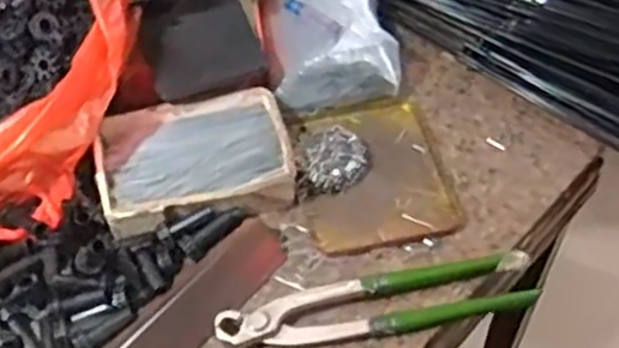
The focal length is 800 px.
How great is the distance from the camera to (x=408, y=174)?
1.865ft

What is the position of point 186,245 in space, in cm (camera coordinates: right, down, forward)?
(-7.9, 4.6, 50.9)

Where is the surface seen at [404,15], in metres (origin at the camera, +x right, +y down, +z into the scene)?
(0.076, -0.127, 0.643)

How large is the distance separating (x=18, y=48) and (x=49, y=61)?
2.5 cm

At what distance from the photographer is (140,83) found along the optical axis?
57.2 cm

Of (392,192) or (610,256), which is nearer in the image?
(392,192)

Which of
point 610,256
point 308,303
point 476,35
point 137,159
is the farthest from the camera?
point 610,256

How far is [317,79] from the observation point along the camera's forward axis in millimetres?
574

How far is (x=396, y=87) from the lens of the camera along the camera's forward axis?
1.952ft

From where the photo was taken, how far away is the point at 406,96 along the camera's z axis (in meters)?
0.62

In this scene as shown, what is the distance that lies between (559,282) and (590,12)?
0.89 metres

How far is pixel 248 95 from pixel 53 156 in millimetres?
144

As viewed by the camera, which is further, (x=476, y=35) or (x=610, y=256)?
(x=610, y=256)

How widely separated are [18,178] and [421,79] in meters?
0.30

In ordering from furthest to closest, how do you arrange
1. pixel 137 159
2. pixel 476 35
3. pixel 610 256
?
pixel 610 256 > pixel 476 35 > pixel 137 159

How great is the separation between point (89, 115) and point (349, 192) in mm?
184

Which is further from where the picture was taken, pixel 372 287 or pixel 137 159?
pixel 137 159

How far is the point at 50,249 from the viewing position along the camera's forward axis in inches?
19.91

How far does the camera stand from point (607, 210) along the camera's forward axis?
1.36m

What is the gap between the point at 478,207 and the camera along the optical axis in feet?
1.83

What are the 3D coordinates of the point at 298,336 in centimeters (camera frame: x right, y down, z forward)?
(-0.7, 10.0, 49.1)

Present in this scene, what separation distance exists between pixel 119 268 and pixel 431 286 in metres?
0.20

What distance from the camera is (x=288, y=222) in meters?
0.55
